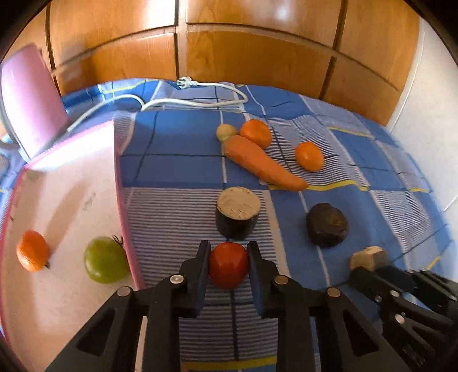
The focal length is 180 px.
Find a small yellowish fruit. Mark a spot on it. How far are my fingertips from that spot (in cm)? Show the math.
Where the fingertips would meet: at (226, 245), depth ≈ 13.1 cm
Small yellowish fruit: at (225, 132), depth ≈ 20.1 cm
Forward = object depth - fingertip depth = 20.1 - 13.1 = 7.0 cm
Right of the fingertips ≈ -0.1 cm
Down from the fingertips ≈ -11.6 cm
Straight-line distance = √(forward² + right² + down²) = √(7.0² + (-0.1)² + (-11.6)²) = 13.5 cm
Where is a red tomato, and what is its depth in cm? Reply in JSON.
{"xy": [228, 266], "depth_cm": 9.9}
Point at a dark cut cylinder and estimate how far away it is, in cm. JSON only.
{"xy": [237, 213], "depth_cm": 12.3}
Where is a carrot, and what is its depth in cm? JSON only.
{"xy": [262, 164], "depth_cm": 17.2}
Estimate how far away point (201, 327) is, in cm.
9.2
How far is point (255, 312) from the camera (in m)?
0.102
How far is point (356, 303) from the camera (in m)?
0.100
